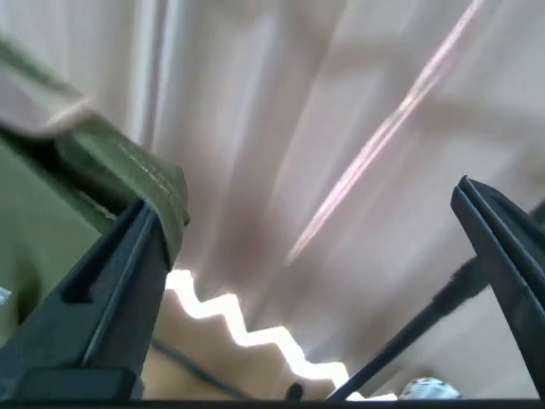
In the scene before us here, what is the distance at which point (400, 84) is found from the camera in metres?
0.523

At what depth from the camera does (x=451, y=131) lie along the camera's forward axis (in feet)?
1.805

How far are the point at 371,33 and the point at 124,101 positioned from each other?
0.479 meters

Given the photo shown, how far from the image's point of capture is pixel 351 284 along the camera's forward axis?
2.767 feet

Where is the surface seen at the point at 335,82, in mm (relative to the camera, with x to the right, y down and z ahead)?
(97, -185, 553)

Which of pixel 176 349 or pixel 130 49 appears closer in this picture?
pixel 130 49

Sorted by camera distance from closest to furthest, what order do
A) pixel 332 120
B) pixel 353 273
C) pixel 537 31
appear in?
pixel 537 31 → pixel 332 120 → pixel 353 273

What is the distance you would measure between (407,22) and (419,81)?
0.276 feet

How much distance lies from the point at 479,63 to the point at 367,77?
15.0 centimetres

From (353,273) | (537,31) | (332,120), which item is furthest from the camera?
(353,273)

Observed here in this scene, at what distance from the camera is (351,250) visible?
0.773 meters

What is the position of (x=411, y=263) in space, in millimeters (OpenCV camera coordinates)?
(293, 123, 752)

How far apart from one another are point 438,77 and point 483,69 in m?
0.057

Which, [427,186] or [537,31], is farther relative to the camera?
[427,186]

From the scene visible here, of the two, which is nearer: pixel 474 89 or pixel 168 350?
pixel 474 89

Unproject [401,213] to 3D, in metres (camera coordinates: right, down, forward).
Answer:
(0.243, 0.016, 0.676)

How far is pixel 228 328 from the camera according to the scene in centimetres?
101.1

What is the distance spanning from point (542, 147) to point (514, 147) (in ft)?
0.121

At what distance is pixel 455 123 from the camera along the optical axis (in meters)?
0.540

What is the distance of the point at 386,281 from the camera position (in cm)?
80.5

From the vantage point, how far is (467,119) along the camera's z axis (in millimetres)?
531

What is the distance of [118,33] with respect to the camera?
0.631 metres

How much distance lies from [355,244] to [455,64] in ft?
1.297
